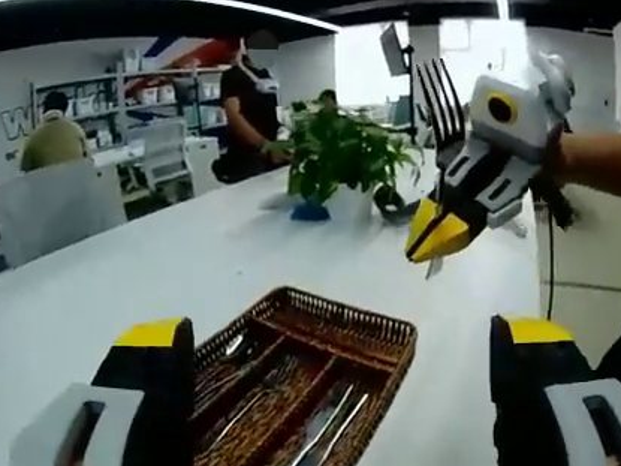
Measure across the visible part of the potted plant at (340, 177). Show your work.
Actual size ≈ 29.5 cm
Opposite edges: (332, 217), (355, 114)
Size in the image = √((355 − 332)² + (217 − 114)²) = 106 px
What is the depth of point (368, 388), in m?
0.355
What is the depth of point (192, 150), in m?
2.784
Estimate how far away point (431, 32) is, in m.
4.581
